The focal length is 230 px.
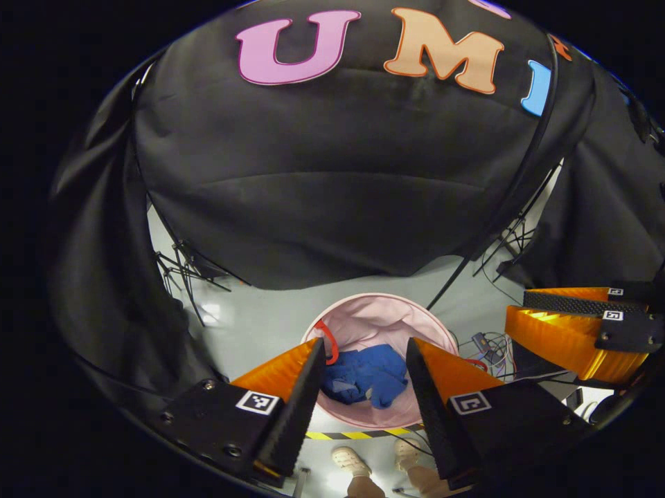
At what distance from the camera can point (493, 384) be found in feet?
0.22

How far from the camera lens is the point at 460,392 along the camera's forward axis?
67 millimetres

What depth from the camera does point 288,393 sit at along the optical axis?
79 mm

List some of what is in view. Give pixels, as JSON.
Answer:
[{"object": "round pink laundry hamper", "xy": [375, 298]}, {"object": "red handle", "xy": [329, 342]}]

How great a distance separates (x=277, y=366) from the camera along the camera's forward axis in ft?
0.35

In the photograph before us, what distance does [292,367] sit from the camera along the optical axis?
0.11 metres
